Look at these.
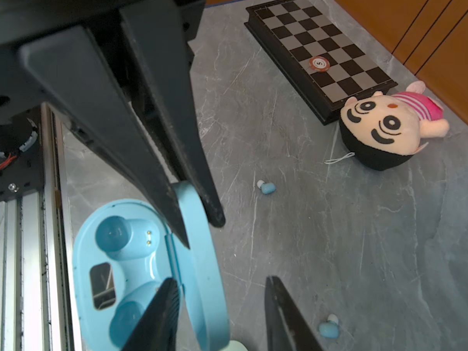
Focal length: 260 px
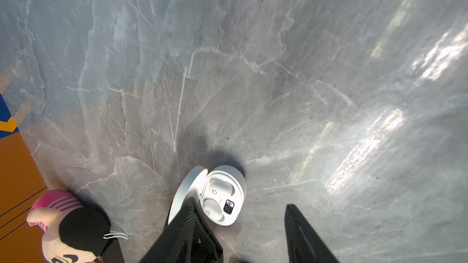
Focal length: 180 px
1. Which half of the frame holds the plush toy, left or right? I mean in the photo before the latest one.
right
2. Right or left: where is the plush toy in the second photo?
left
